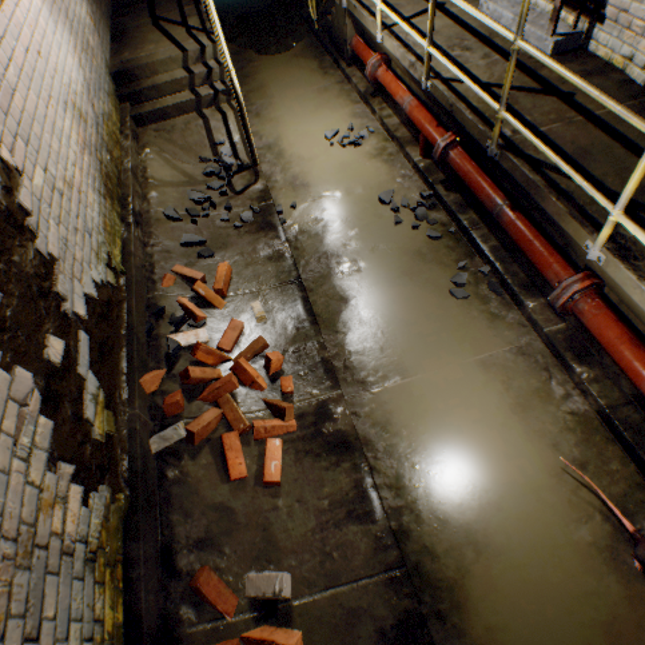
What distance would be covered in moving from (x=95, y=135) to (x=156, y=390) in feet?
8.49

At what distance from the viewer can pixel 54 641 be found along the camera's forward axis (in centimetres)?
153

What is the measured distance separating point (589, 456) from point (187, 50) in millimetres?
6114

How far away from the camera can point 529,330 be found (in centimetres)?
362

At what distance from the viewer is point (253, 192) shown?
16.2 feet

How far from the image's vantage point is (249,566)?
250cm

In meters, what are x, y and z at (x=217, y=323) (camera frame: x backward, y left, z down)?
(-3.68, 0.93, 0.02)

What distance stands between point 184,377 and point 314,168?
10.8 feet

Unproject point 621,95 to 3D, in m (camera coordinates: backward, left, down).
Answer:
(-3.69, -2.41, -1.84)

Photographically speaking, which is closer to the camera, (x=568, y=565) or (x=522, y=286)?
(x=568, y=565)

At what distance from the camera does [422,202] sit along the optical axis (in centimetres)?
459

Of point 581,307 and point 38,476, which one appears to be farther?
point 581,307

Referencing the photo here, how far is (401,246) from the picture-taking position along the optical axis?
4342mm

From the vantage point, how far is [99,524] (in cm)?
203

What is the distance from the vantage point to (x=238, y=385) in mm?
3196

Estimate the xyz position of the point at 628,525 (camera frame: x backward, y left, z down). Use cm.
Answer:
(-260, -179, 120)

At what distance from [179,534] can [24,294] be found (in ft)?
5.25

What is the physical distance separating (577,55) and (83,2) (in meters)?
5.43

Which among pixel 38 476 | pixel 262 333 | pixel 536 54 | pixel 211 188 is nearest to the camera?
pixel 38 476

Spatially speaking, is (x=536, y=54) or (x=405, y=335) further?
(x=405, y=335)

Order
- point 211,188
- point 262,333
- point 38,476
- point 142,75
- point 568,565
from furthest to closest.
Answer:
1. point 142,75
2. point 211,188
3. point 262,333
4. point 568,565
5. point 38,476

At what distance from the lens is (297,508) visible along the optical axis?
2.78 m

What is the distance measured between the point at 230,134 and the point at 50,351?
164 inches
